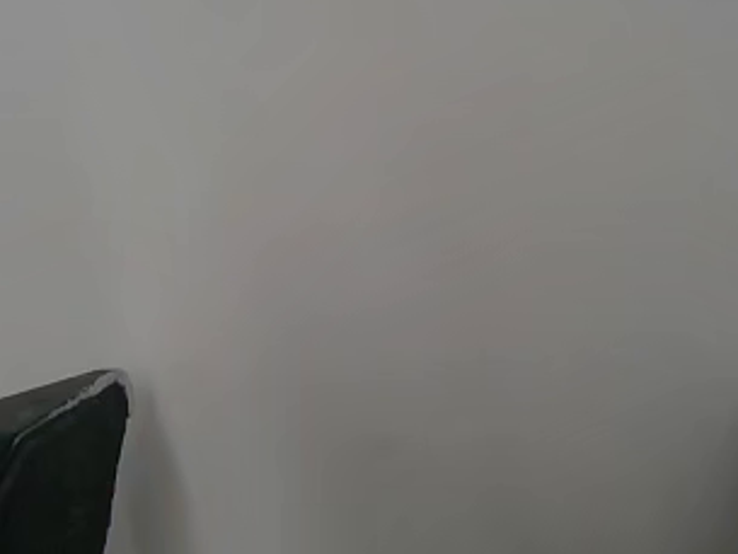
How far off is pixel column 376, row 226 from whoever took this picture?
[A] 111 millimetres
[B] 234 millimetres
[A]
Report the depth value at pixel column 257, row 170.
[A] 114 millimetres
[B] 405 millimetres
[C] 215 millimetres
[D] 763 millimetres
[A]
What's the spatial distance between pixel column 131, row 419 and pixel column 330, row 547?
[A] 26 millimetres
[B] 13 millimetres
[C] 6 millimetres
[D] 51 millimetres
[A]
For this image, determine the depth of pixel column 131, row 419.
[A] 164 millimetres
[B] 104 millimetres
[B]
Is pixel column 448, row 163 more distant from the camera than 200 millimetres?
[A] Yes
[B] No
[B]
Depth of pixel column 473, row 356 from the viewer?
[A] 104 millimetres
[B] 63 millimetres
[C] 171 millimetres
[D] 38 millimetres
[A]
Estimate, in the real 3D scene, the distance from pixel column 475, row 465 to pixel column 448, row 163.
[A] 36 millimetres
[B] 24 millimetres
[A]
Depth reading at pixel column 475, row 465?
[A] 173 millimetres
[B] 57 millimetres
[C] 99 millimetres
[C]
